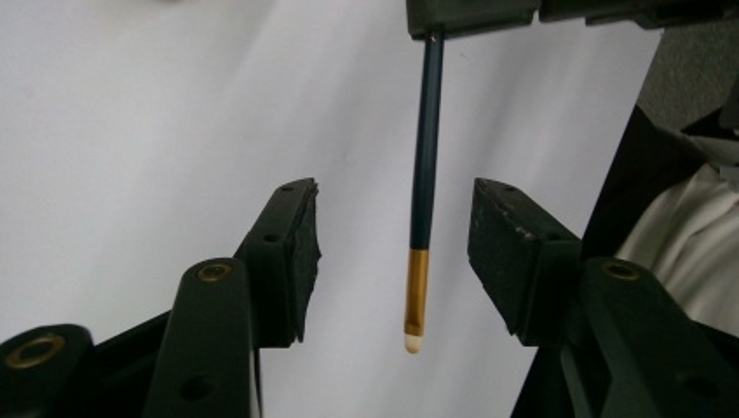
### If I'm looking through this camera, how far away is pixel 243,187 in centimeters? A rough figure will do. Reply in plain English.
Approximately 23 cm.

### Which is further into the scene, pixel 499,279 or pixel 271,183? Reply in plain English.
That would be pixel 271,183.

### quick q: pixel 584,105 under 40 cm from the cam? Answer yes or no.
yes

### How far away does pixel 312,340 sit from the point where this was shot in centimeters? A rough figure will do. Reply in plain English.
23 cm, roughly.

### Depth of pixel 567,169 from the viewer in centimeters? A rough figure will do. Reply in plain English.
It's about 25 cm away.

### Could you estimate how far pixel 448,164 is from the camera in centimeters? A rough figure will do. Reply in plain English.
That's 24 cm.

